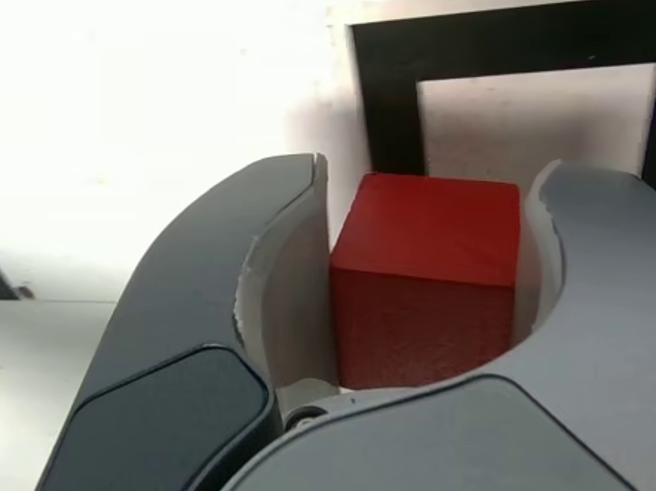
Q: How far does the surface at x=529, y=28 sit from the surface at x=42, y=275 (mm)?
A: It's about 214 millimeters.
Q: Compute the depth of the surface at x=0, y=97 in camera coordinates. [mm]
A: Roughly 190 millimeters.
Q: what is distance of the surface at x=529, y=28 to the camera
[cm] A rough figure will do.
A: That's 15 centimeters.
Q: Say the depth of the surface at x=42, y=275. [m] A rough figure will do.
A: It's about 0.25 meters away.
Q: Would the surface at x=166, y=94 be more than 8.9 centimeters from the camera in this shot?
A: yes
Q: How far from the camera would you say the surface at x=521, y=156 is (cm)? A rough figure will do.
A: Looks like 17 centimeters.
